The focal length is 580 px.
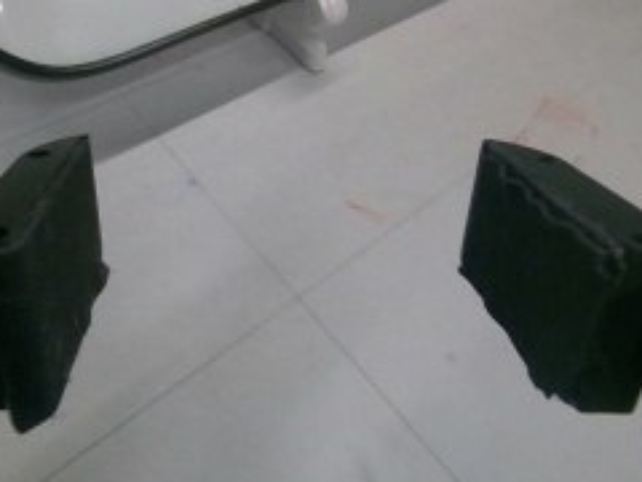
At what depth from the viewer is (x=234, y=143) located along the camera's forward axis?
0.197 metres

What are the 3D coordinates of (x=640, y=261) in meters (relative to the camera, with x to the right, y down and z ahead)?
(0.041, 0.003, 0.080)

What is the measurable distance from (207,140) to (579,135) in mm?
156

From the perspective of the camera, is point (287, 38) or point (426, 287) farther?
point (287, 38)

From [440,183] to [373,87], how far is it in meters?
0.049

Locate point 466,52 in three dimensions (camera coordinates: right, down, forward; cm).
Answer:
(6.3, -8.3, 26.2)

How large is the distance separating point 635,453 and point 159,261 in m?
0.148

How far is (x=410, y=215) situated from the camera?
203 millimetres

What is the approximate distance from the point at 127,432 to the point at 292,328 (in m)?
0.054

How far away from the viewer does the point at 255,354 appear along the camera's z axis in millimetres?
159

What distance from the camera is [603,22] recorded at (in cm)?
30.7

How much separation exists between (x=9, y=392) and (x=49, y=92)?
0.454 feet

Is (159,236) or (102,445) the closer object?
(102,445)

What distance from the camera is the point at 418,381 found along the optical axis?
17.0 cm

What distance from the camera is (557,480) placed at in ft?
0.546

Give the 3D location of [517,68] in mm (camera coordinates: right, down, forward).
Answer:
(85, -76, 266)

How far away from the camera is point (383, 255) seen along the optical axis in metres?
0.191

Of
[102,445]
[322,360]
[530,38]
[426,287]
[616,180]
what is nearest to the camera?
[102,445]

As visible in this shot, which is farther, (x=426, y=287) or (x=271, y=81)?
(x=271, y=81)

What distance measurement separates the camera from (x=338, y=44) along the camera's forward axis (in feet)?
0.788

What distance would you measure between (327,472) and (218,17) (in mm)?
137

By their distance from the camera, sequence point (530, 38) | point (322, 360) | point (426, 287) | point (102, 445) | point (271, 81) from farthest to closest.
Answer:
point (530, 38) → point (271, 81) → point (426, 287) → point (322, 360) → point (102, 445)

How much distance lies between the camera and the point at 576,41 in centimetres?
29.0
